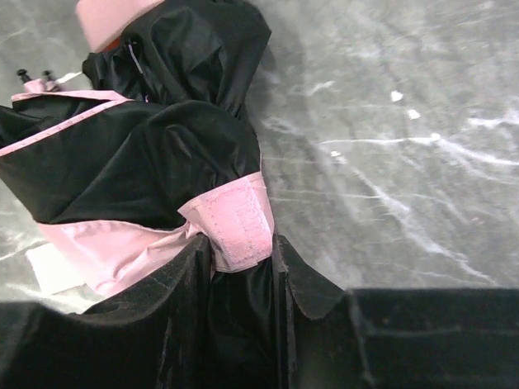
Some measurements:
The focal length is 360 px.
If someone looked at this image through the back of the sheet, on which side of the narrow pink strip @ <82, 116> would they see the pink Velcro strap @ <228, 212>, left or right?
Left.
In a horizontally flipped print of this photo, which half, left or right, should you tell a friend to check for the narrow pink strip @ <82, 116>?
Right.
